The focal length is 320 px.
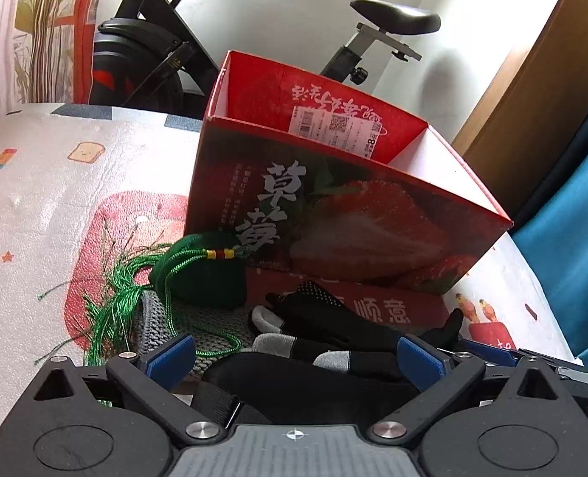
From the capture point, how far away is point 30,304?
0.569 ft

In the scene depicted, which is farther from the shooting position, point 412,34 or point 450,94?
point 450,94

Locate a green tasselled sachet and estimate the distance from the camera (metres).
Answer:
(200, 272), 0.192 metres

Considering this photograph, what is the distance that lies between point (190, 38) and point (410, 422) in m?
0.888

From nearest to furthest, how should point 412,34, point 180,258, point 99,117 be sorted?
1. point 180,258
2. point 99,117
3. point 412,34

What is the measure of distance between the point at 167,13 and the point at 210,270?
2.550 feet

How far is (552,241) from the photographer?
49.3cm

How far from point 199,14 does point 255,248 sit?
1.005 meters

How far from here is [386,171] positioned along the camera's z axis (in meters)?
0.221

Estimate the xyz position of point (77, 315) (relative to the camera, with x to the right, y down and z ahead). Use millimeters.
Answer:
(-159, 53, 187)

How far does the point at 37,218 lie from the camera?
0.224 meters

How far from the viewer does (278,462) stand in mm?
48

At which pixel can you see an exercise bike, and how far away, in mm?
(165, 61), 671 mm

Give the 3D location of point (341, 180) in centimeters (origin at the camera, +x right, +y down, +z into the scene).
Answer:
(3.3, -4.1, 22.4)

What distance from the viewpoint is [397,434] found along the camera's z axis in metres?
0.054

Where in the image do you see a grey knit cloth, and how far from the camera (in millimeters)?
(218,323), 204 millimeters

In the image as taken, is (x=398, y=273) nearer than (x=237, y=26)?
Yes

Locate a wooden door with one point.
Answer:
(534,102)

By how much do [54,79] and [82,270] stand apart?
0.489 m

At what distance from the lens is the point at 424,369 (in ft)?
0.341

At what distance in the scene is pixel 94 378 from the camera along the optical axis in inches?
3.02

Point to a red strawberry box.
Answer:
(344, 230)
